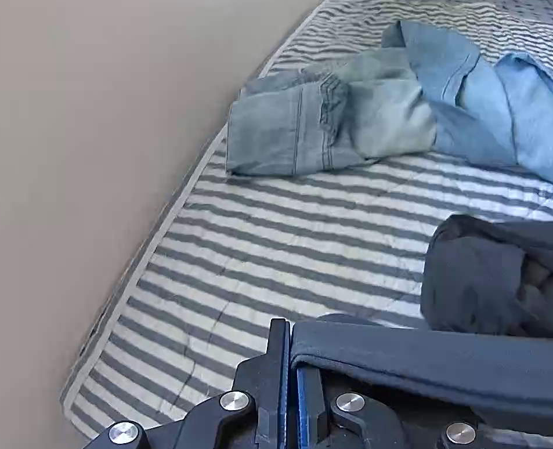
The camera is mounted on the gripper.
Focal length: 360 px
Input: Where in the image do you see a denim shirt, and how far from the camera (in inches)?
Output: <434, 113>, 16 inches
